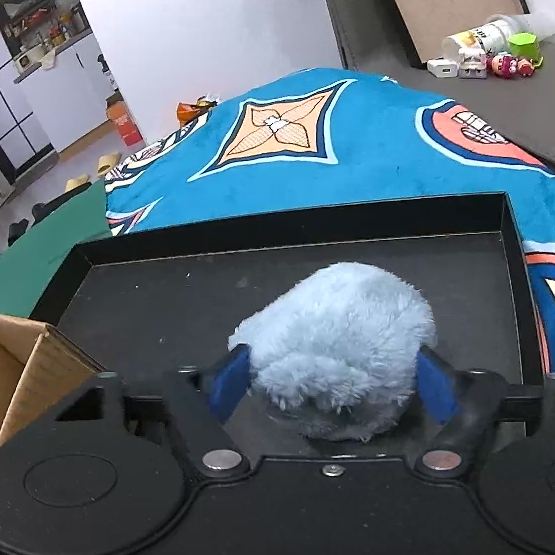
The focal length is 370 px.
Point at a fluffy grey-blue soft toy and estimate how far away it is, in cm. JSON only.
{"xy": [335, 348], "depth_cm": 11.6}
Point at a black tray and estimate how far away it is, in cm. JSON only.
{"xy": [151, 301], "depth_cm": 26.6}
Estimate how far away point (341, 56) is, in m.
1.324
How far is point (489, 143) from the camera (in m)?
0.285
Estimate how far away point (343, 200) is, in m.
0.292
